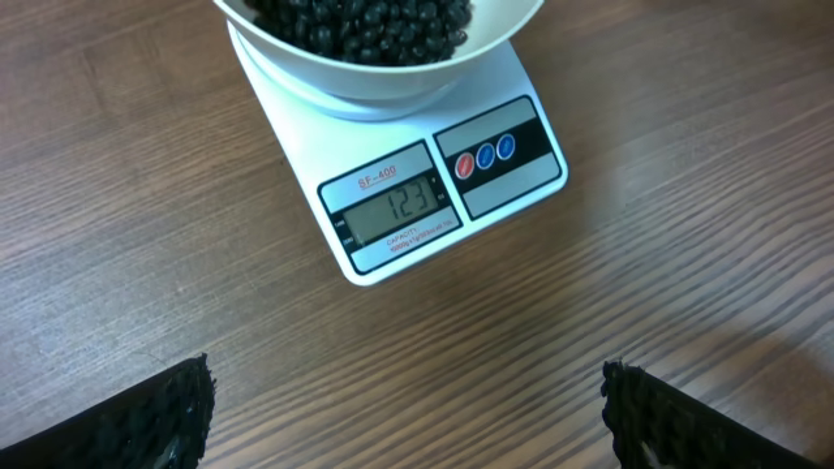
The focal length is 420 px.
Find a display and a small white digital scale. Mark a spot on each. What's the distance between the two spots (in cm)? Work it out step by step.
Display: at (407, 202), depth ≈ 24.2 cm
Small white digital scale: at (418, 176), depth ≈ 24.3 cm
Difference in the image plane ≈ 1.6 cm
Depth difference = 24.3 - 24.2 = 0.1 cm
Straight-line distance = √(difference in the image plane² + depth difference²) = √(1.6² + 0.1²) = 1.6 cm
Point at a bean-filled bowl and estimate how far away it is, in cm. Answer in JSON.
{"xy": [372, 50], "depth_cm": 20.6}
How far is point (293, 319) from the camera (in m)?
0.242
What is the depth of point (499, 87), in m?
0.254
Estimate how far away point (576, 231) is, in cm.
27.9
